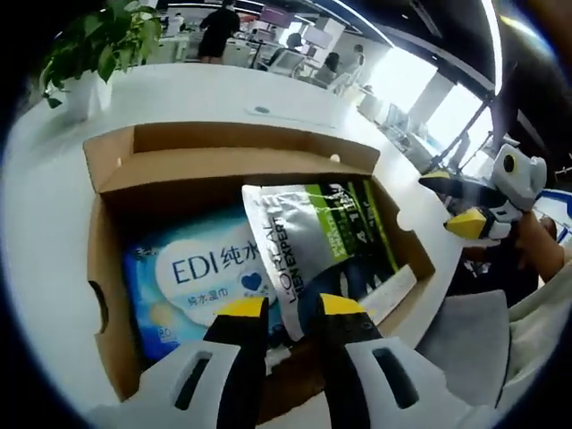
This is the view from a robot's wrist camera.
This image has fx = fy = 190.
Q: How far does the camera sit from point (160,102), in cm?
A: 31.0 centimetres
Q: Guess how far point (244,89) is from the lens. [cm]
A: 50.5 centimetres
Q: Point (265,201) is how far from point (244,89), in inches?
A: 21.6 inches
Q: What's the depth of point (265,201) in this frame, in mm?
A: 146 millimetres
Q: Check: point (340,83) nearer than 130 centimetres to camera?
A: no
